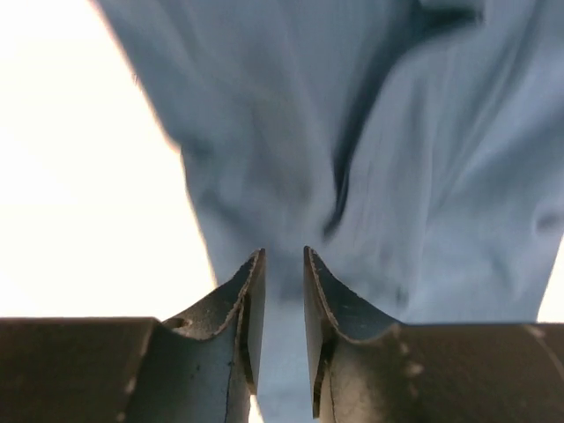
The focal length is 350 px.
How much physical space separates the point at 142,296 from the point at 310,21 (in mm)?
177

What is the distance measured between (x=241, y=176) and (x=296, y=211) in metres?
0.039

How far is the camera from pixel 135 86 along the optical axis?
15.9cm

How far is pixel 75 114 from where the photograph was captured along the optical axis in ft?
0.520

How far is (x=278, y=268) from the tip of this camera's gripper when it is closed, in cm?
7.0

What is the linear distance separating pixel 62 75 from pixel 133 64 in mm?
31

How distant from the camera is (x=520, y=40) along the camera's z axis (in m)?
0.185

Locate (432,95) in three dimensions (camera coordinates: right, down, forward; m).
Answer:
(0.080, -0.064, 0.188)

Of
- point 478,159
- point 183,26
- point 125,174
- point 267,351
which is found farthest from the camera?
point 267,351

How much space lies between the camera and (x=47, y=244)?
18.1 centimetres

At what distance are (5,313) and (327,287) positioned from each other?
0.198 meters

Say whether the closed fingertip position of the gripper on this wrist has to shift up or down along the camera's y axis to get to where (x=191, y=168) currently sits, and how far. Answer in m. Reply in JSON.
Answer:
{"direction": "up", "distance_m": 0.042}

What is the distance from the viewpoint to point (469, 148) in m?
0.207

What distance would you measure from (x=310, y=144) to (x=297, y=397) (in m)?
0.197

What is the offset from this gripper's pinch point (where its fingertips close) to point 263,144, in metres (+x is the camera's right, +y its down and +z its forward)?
(-0.011, -0.055, 0.033)

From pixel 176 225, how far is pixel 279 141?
0.073m

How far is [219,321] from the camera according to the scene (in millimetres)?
76

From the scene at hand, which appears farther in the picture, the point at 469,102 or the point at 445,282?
the point at 445,282

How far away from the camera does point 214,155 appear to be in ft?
0.589

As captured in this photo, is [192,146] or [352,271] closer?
[192,146]

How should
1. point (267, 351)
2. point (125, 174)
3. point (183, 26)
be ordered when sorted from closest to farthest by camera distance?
point (183, 26) → point (125, 174) → point (267, 351)

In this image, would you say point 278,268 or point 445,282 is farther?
point 445,282

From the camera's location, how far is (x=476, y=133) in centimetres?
20.3

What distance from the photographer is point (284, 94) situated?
6.83 inches

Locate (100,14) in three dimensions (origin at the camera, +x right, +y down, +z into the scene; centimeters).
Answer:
(-7.9, -8.4, 14.5)

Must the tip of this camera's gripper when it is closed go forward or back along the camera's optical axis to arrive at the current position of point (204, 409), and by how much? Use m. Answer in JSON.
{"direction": "back", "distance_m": 0.086}

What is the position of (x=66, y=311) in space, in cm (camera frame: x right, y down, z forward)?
(-12.9, 5.8, 20.0)
